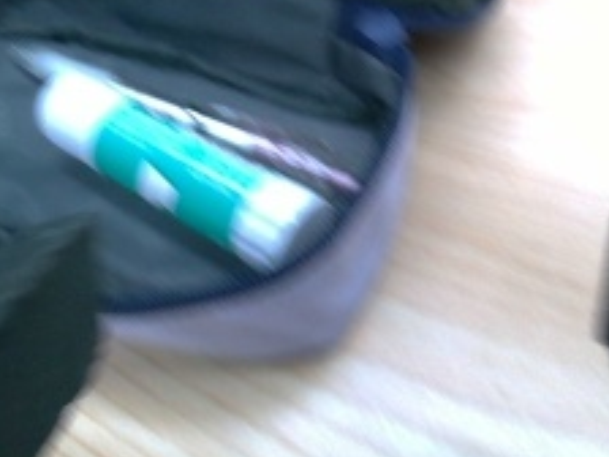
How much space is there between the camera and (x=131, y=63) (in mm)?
222

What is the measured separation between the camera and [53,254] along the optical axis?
0.074 meters

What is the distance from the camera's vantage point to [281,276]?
0.133 meters

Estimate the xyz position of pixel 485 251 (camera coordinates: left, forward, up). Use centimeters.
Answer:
(-5.4, 17.6, -0.7)

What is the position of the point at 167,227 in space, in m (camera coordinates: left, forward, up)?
(0.041, 0.177, 0.001)

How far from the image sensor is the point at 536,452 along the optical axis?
0.144 metres

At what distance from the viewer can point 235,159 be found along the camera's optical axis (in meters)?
0.162

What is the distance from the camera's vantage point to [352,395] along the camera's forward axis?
155 mm

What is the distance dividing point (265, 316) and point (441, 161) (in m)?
0.088

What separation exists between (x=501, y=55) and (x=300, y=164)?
9.9 centimetres

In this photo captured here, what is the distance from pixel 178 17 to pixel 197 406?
0.137m

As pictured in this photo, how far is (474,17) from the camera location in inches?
7.51

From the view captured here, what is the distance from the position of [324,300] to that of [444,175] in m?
0.069

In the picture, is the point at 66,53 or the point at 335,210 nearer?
the point at 335,210

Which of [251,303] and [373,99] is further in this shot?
[373,99]

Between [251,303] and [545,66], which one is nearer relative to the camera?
[251,303]

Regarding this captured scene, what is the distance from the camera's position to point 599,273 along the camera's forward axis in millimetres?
169

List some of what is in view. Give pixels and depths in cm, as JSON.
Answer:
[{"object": "pen", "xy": [273, 145], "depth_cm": 18.3}]
